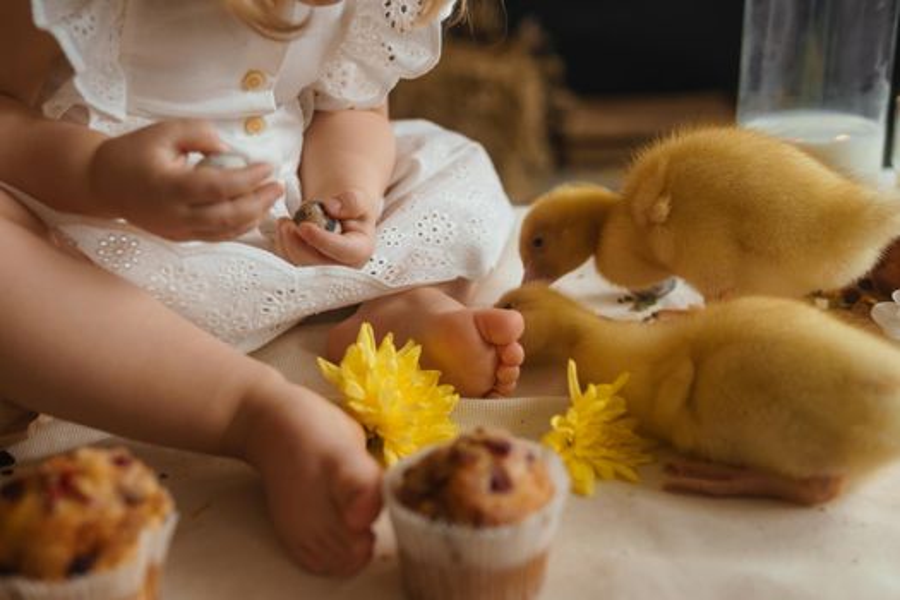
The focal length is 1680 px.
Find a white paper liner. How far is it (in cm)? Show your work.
Position in the image: (477, 539)
Edges: (395, 532), (558, 520)
Apparent size = sqrt((558 - 395)**2 + (532 - 520)**2) = 163 px
Actual size ~ 6.5 cm
Depth = focal length * actual size / apparent size = 1680 * 6.5 / 163 = 67.0 cm
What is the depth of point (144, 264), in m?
0.824
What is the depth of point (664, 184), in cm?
89.1
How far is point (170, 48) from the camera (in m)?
0.887
